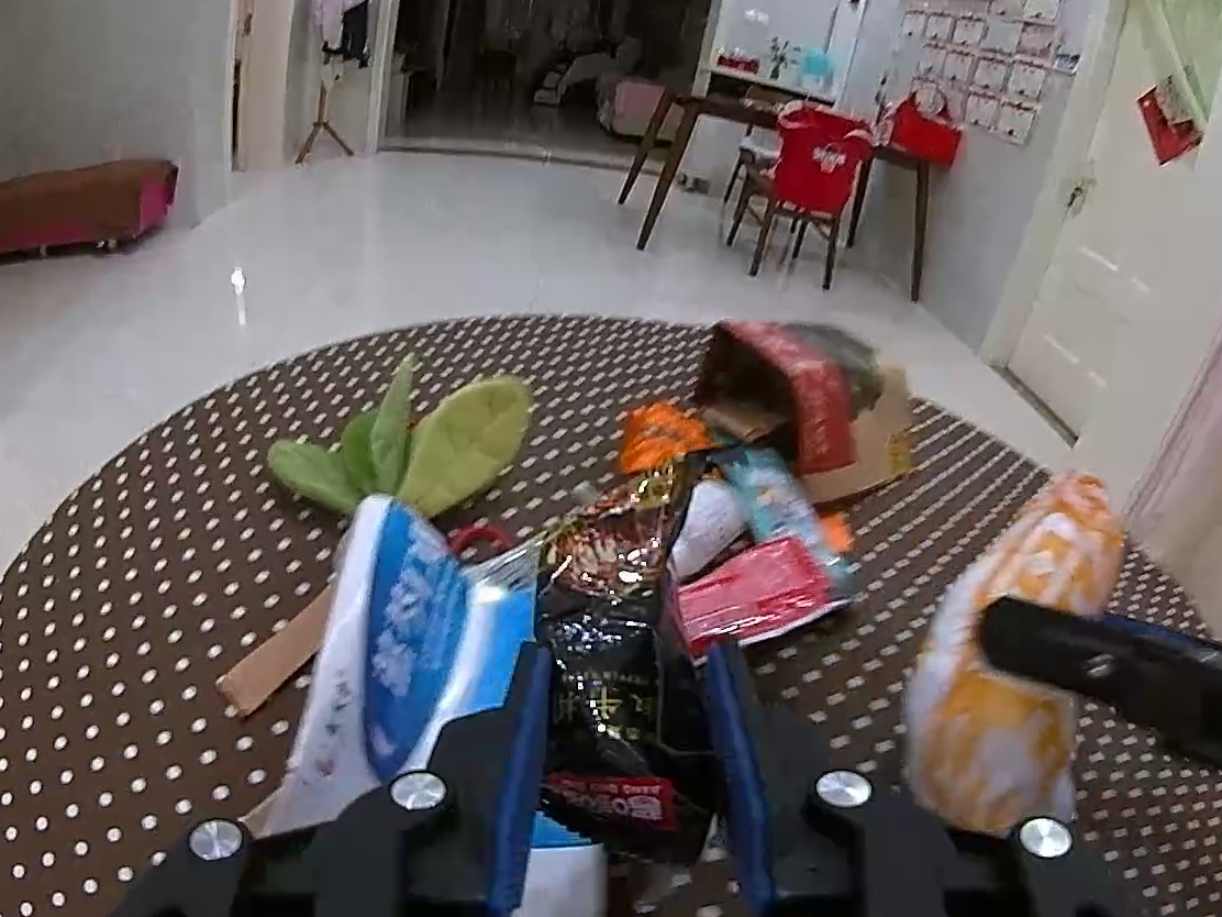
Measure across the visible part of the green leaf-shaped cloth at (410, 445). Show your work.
Actual size ~ 9.2 cm
Edge pixels: (318, 506), (517, 376)
Size in pixels = sqrt((517 - 318)**2 + (506 - 376)**2) = 238 px
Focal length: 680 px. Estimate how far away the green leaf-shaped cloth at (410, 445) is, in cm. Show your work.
Depth = focal length * actual size / size in pixels = 680 * 9.2 / 238 = 26.3 cm
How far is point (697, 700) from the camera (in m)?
0.109
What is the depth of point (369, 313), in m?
1.976
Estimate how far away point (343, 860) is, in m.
0.063
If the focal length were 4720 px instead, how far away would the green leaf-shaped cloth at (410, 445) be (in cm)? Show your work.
Depth = focal length * actual size / size in pixels = 4720 * 9.2 / 238 = 182.5 cm
